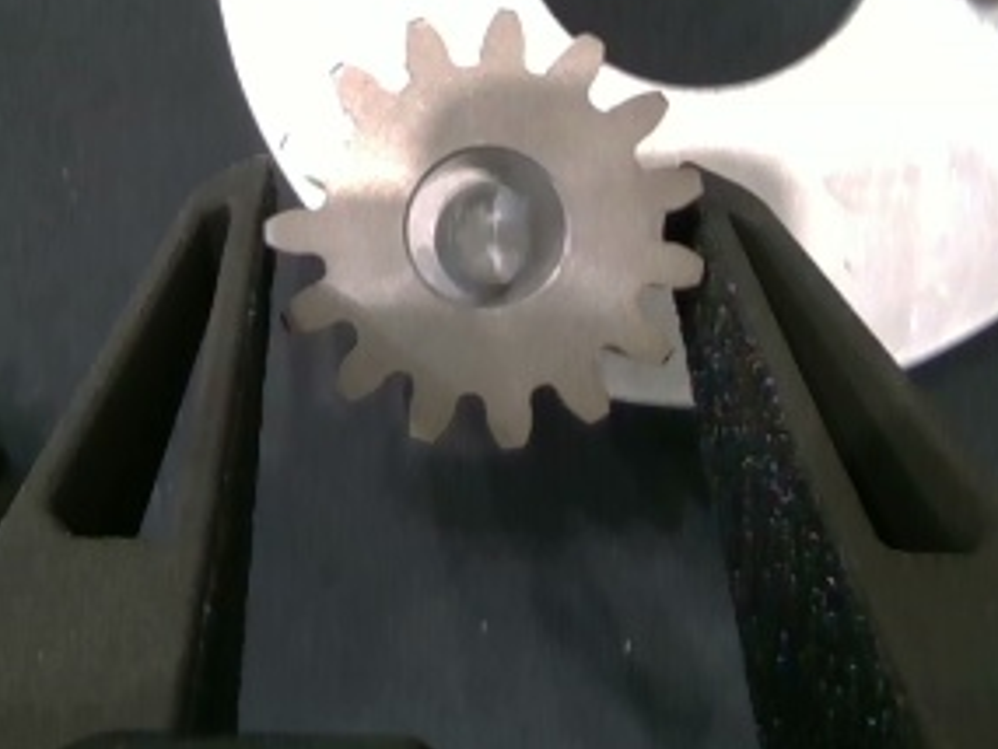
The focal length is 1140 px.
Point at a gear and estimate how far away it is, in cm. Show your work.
Location: (495, 253)
Edges: (409, 414), (584, 39)
Span in pixels = √((584 - 409)² + (414 - 39)²) = 414 px
Physical span ≈ 3.9 cm
Distance from the camera = focal length × physical span / span in pixels = 1140 × 3.9 / 414 = 10.7 cm
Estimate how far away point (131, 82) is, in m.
0.17
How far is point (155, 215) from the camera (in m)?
0.17
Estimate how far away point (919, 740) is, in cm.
6.6
